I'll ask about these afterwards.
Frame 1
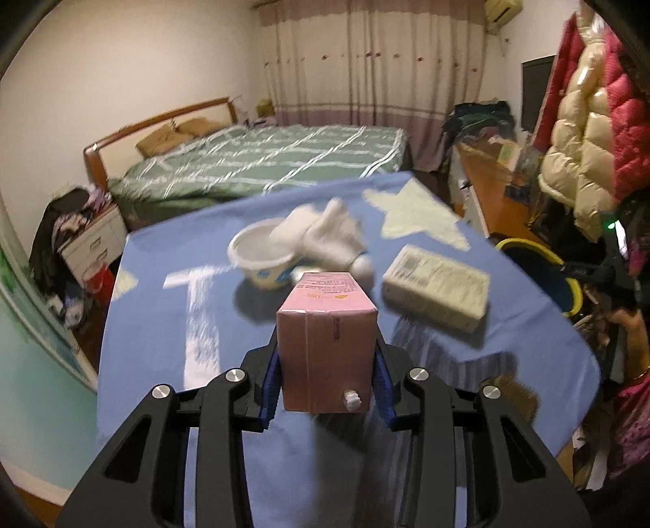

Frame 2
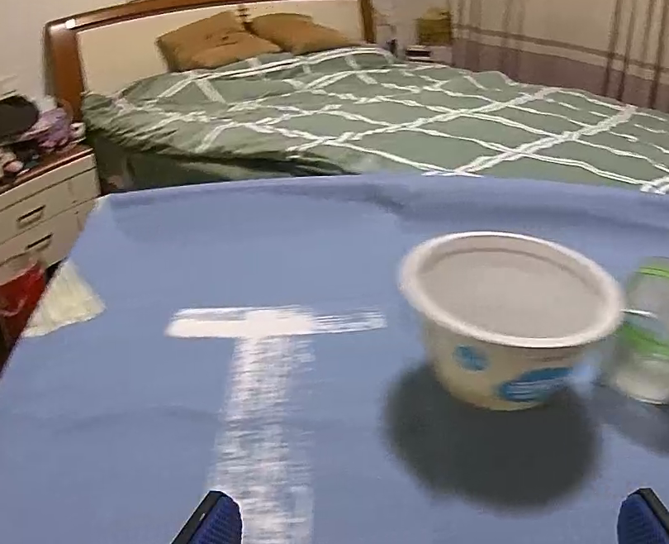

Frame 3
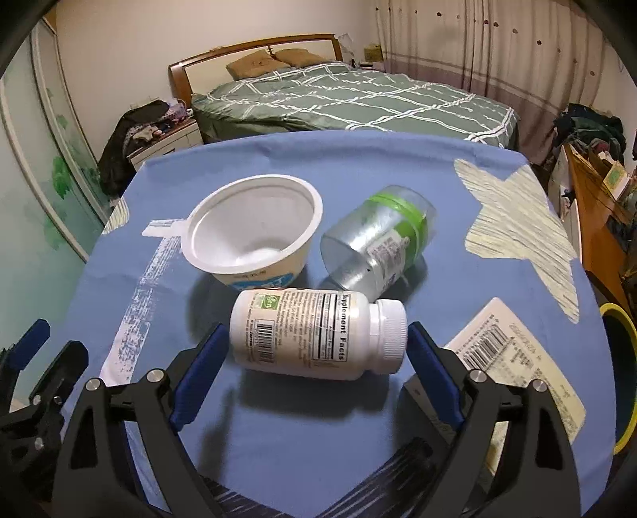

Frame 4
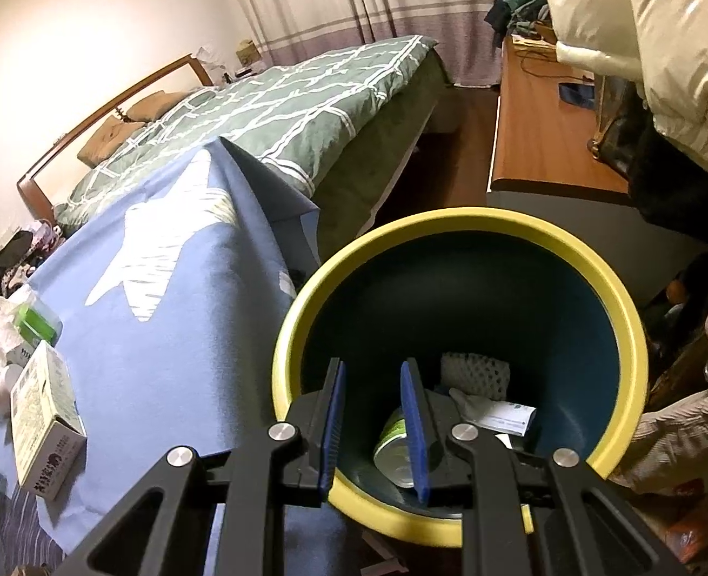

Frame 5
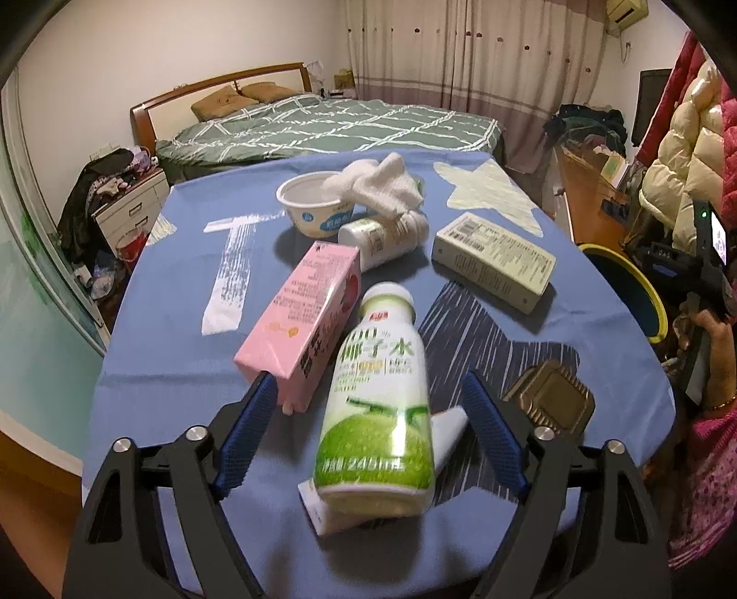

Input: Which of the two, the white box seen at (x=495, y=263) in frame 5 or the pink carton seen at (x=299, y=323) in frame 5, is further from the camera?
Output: Farther: the white box
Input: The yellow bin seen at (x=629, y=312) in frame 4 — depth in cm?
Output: 15.1 centimetres or so.
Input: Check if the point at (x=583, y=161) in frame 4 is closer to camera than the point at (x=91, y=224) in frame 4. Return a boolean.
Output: False
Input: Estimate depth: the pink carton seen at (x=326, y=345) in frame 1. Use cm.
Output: It's roughly 9.0 centimetres from the lens.
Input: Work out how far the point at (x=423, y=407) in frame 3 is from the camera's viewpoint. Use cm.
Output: Somewhere near 10.9 centimetres.
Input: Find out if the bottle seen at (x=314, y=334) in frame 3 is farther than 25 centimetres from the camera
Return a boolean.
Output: False
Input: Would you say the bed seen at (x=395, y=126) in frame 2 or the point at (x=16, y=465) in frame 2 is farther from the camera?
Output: The bed seen at (x=395, y=126) in frame 2 is farther.
